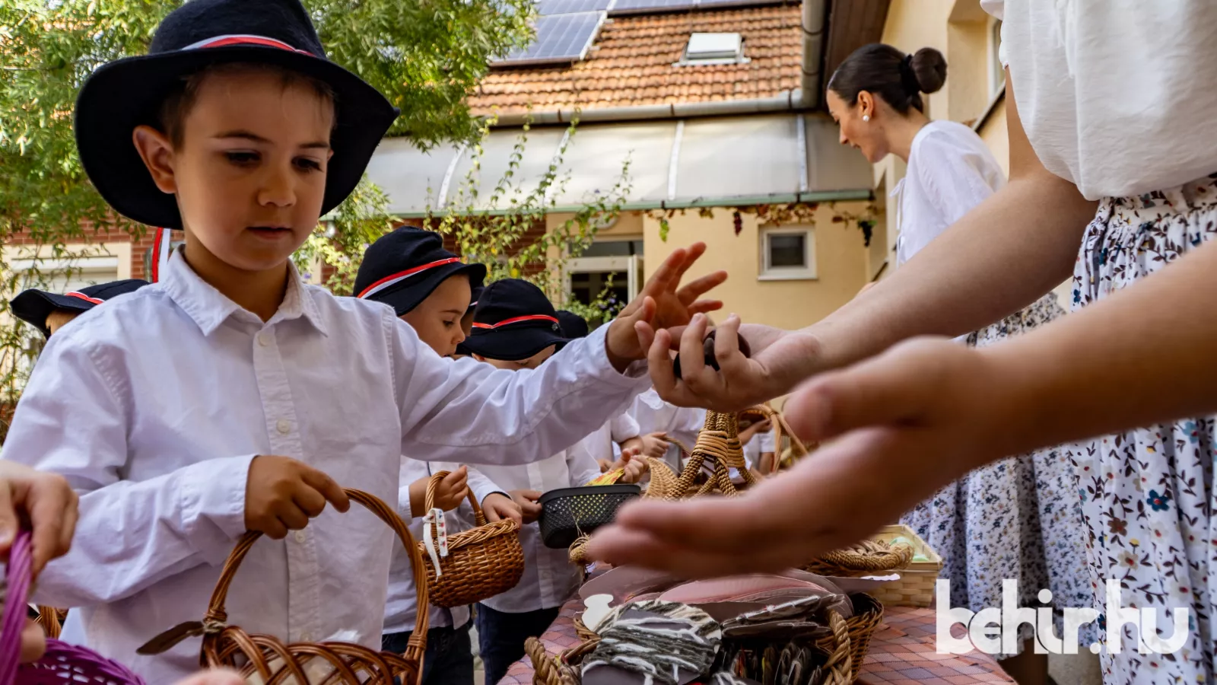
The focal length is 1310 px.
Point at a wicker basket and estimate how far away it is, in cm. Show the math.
Pixel: (304, 652)
Edges: (202, 648), (426, 616)
Size in the image = √((426 − 202)² + (648 − 616)²) = 226 px
True size ≈ 26.1 cm
Distance from the camera = focal length × true size / size in the image = 1310 × 26.1 / 226 = 151.3 cm
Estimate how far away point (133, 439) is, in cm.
163.3
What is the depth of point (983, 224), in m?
1.523
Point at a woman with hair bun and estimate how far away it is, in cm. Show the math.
Pixel: (1002, 492)
Edges: (890, 48), (1046, 677)
Size in the image = √((1046 − 890)² + (677 − 48)²) = 648 px
True size ≈ 123.3 cm
Distance from the camera = focal length × true size / size in the image = 1310 × 123.3 / 648 = 249.3 cm
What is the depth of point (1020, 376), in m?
1.131
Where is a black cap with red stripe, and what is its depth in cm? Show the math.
Pixel: (67, 301)
Edges: (12, 312), (147, 283)
Size in the image = √((147 − 12)² + (312 − 283)²) = 138 px
True size ≈ 27.8 cm
Distance from the camera = focal length × true size / size in the image = 1310 × 27.8 / 138 = 263.9 cm
